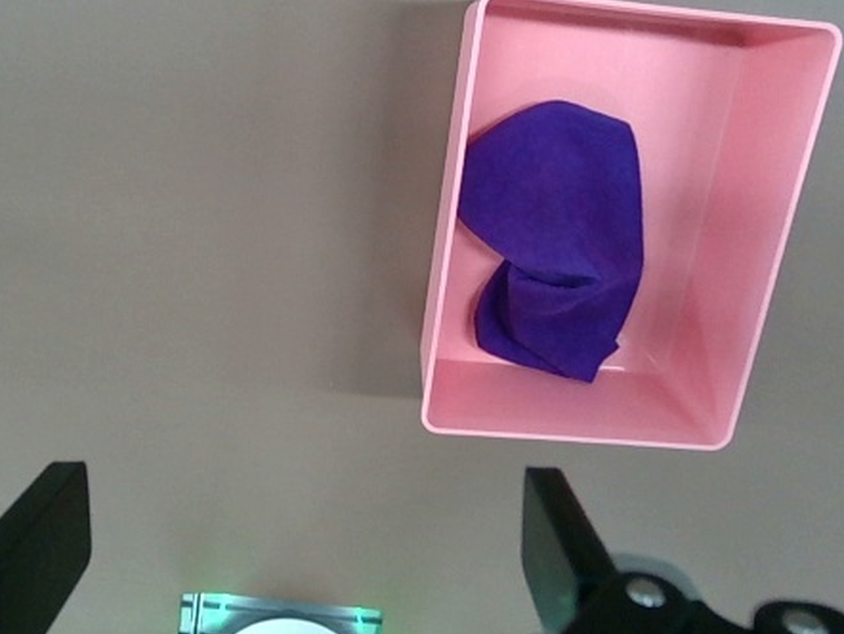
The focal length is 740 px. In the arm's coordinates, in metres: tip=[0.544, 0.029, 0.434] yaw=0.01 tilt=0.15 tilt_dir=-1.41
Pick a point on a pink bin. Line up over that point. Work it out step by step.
Pink bin: at (445, 249)
Where the gripper would land: (329, 142)
Offset right in the picture ≈ 0.079 m
Offset up in the picture ≈ -0.058 m
Picture right, in the arm's axes = (cos(yaw), sin(yaw)) = (cos(0.01), sin(0.01)) = (1.000, 0.010)
Picture up, in the arm's axes = (-sin(yaw), cos(yaw)) = (-0.010, 1.000)
Move = offset right · picture right + offset up · picture up = 0.079 · (1.000, 0.010) + (-0.058) · (-0.010, 1.000) = (0.080, -0.057) m
New position = tip + move = (0.544, 0.029) + (0.080, -0.057) = (0.624, -0.028) m
Length of the move = √(0.080² + (-0.057)²) = 0.098 m
Lined up already (within 0.02 m)? 0.098 ≥ 0.02, so no
